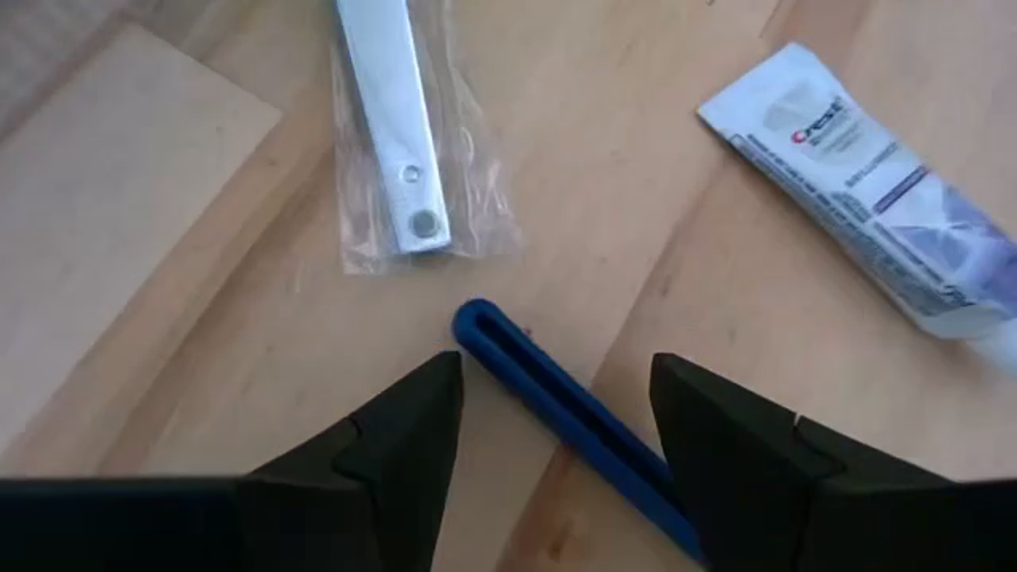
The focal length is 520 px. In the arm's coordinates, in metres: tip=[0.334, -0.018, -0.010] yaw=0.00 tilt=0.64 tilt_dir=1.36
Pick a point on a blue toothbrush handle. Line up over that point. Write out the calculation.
Blue toothbrush handle: at (541, 390)
Where the gripper would land: (559, 380)
Error right in the picture ≈ -0.005 m
Error up in the picture ≈ -0.002 m
Picture right, in the arm's axes = (cos(yaw), sin(yaw)) = (cos(0.00), sin(0.00)) = (1.000, 0.000)
Picture up, in the arm's axes = (-sin(yaw), cos(yaw)) = (0.000, 1.000)
Move = error right × picture right + error up × picture up = -0.005 × (1.000, 0.000) + (-0.002) × (0.000, 1.000) = (-0.005, -0.002) m
Target = tip + move = (0.334, -0.018) + (-0.005, -0.002) = (0.329, -0.020) m
Length of the move = √((-0.005)² + (-0.002)²) = 0.005 m
Lined up before the move (within 0.02 m)? 0.005 < 0.02, so yes
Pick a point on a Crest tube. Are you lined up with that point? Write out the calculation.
Crest tube: at (866, 167)
Where the gripper would land: (559, 380)
Error right in the picture ≈ 0.073 m
Error up in the picture ≈ 0.050 m
Picture right, in the arm's axes = (cos(yaw), sin(yaw)) = (cos(0.00), sin(0.00)) = (1.000, 0.000)
Picture up, in the arm's axes = (-sin(yaw), cos(yaw)) = (0.000, 1.000)
Move = error right × picture right + error up × picture up = 0.073 × (1.000, 0.000) + 0.050 × (0.000, 1.000) = (0.073, 0.050) m
Target = tip + move = (0.334, -0.018) + (0.073, 0.050) = (0.407, 0.032) m
Length of the move = √(0.073² + 0.050²) = 0.088 m
Lined up (within 0.02 m)? 0.088 ≥ 0.02, so no
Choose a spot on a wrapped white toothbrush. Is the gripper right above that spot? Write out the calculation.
Wrapped white toothbrush: at (398, 129)
Where the gripper would land: (559, 380)
Error right in the picture ≈ -0.037 m
Error up in the picture ≈ 0.055 m
Picture right, in the arm's axes = (cos(yaw), sin(yaw)) = (cos(0.00), sin(0.00)) = (1.000, 0.000)
Picture up, in the arm's axes = (-sin(yaw), cos(yaw)) = (0.000, 1.000)
Move = error right × picture right + error up × picture up = -0.037 × (1.000, 0.000) + 0.055 × (0.000, 1.000) = (-0.037, 0.055) m
Target = tip + move = (0.334, -0.018) + (-0.037, 0.055) = (0.297, 0.037) m
Length of the move = √((-0.037)² + 0.055²) = 0.066 m
Lined up (within 0.02 m)? 0.066 ≥ 0.02, so no
